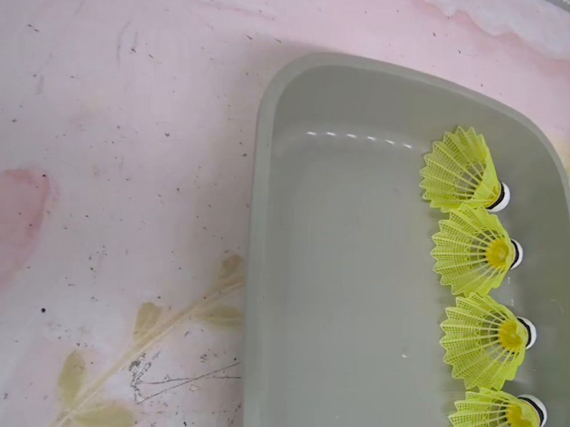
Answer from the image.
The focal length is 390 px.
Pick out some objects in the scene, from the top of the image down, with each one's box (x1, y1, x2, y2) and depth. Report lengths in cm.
- yellow shuttlecock: [420, 127, 509, 212], 31.5 cm
- yellow shuttlecock: [431, 205, 523, 295], 31.5 cm
- yellow shuttlecock: [440, 294, 536, 390], 30.2 cm

